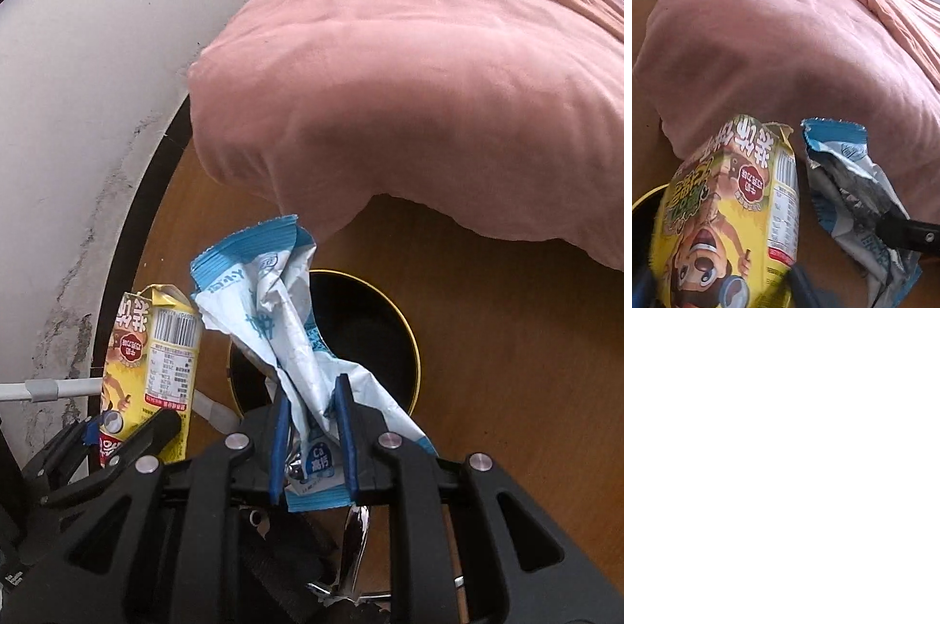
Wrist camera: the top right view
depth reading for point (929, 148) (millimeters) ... 359
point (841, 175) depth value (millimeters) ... 155
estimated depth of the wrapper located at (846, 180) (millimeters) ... 155
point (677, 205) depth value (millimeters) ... 109
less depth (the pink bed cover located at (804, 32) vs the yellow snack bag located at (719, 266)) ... yellow snack bag
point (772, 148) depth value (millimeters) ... 128
